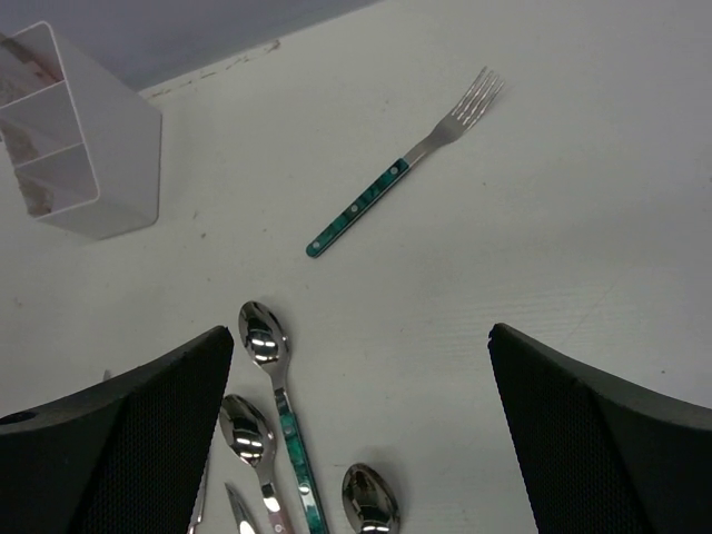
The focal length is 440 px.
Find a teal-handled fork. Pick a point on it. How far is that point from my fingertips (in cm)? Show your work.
Where the fingertips would meet: at (360, 326), depth ~ 14.9 cm
Teal-handled fork: at (481, 95), depth ~ 37.0 cm
Ahead = object depth - fingertip depth = 37.0 - 14.9 = 22.1 cm
Right of the fingertips ~ 10.0 cm
Down from the fingertips ~ -17.0 cm
Distance = sqrt(ahead**2 + right**2 + down**2) = sqrt(22.1**2 + 10.0**2 + (-17.0)**2) = 29.6 cm
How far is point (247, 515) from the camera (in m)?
0.351
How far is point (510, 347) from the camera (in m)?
0.130
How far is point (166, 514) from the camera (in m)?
0.100
